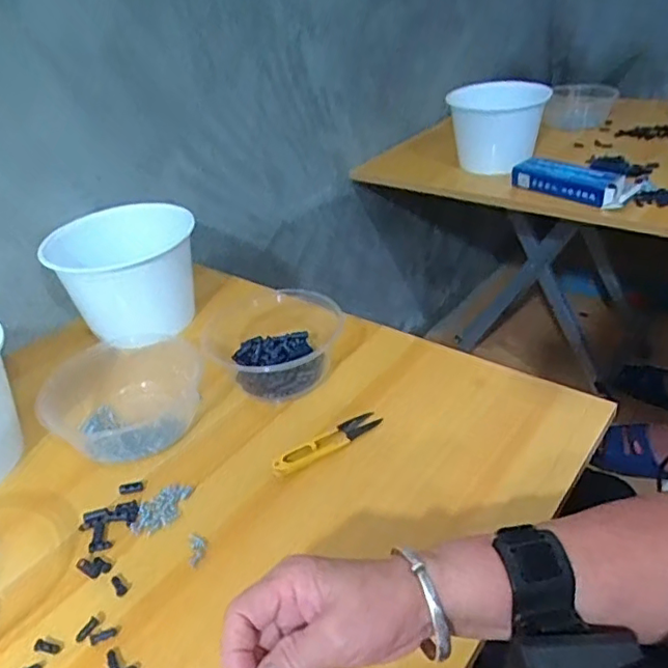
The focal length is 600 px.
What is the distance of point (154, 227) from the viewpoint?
63.3cm

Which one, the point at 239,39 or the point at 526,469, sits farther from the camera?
the point at 239,39

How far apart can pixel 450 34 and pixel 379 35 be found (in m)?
0.105

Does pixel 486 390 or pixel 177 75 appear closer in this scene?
pixel 486 390

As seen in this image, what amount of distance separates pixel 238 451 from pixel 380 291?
670mm

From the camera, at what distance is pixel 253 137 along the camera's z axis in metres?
0.805

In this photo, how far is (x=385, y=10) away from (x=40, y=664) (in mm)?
888

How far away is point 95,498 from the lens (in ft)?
1.573

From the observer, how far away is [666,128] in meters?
0.796

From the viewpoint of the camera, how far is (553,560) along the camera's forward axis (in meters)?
0.317

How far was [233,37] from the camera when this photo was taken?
0.754m

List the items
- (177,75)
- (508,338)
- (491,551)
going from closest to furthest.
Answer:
(491,551)
(177,75)
(508,338)

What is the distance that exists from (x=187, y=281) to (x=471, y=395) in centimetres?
33.8

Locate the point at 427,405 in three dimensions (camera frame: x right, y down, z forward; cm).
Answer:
(8.3, 6.3, 53.4)

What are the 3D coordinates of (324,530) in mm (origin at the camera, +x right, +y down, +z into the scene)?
(-7, 143, 439)

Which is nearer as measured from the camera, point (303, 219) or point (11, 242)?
point (11, 242)

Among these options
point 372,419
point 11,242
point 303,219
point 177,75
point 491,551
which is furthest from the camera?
point 303,219

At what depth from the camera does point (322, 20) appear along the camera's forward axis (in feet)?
2.739

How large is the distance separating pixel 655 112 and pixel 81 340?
77.9cm

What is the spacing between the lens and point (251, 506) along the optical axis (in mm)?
456

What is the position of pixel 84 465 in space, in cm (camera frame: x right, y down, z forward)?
(-21.3, 11.2, 51.4)

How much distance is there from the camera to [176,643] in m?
0.379

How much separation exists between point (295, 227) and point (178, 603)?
614mm
